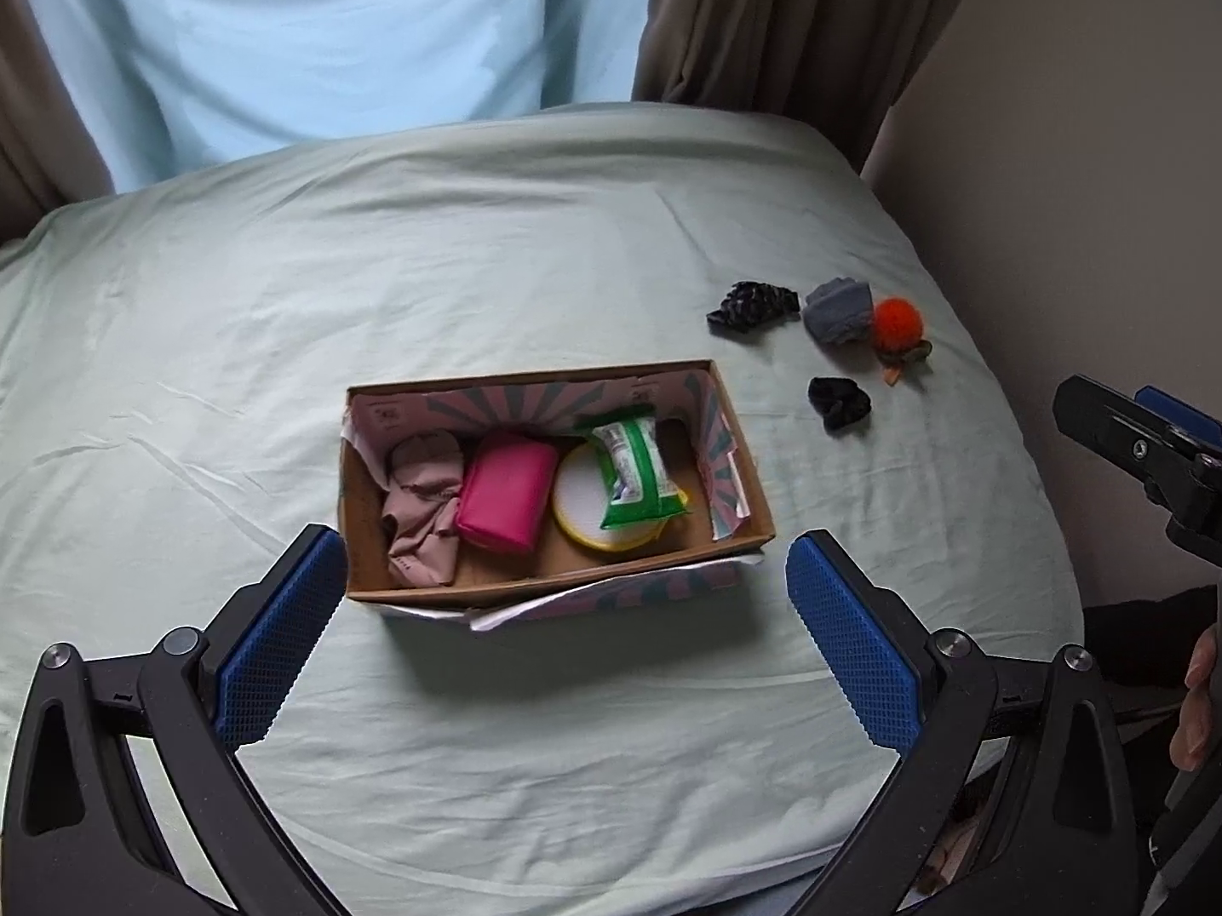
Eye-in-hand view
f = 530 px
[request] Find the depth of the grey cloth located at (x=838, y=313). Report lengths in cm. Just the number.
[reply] 53.1
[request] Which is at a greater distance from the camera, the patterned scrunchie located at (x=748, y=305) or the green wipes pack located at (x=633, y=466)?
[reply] patterned scrunchie
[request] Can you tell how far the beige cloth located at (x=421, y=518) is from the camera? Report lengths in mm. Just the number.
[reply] 410
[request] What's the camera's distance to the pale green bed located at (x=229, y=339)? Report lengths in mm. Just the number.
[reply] 514
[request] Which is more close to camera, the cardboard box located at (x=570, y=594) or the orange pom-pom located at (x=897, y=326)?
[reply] cardboard box
